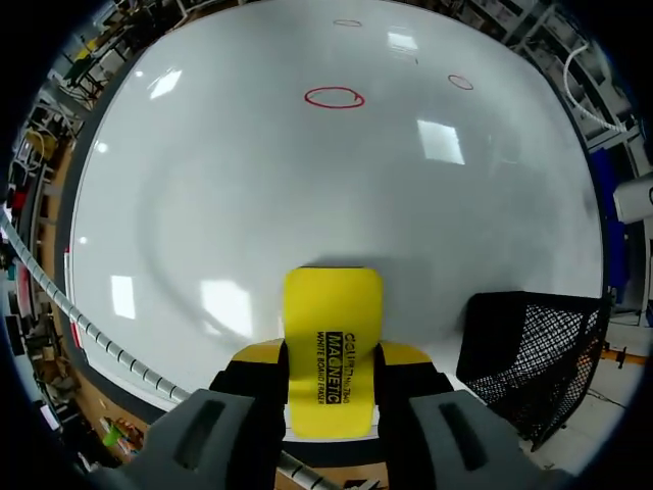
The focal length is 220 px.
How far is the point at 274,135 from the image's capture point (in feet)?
0.442

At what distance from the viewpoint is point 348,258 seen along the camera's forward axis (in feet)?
0.426

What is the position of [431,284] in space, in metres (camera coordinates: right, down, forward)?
(0.066, 0.023, 0.130)

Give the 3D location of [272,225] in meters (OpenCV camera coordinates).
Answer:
(-0.037, -0.015, 0.130)

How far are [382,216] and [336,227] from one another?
0.098 ft

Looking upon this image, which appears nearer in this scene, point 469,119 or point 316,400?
point 316,400

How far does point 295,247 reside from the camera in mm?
130

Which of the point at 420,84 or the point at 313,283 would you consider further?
the point at 420,84

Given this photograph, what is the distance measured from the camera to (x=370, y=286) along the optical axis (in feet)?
0.316

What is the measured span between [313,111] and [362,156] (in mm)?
53

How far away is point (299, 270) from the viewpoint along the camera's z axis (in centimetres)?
9.7

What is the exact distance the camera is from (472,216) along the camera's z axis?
135mm

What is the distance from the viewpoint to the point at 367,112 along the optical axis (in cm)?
13.8

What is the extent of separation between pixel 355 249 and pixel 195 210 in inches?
4.52

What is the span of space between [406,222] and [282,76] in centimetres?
16.3

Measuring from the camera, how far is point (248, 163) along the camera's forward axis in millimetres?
133

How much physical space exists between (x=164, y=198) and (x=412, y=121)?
205mm

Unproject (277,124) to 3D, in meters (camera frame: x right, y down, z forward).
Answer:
(-0.040, -0.092, 0.136)

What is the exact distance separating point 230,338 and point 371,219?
0.399ft

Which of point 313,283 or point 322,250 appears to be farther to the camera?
point 322,250

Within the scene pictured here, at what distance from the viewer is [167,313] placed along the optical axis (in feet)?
0.404
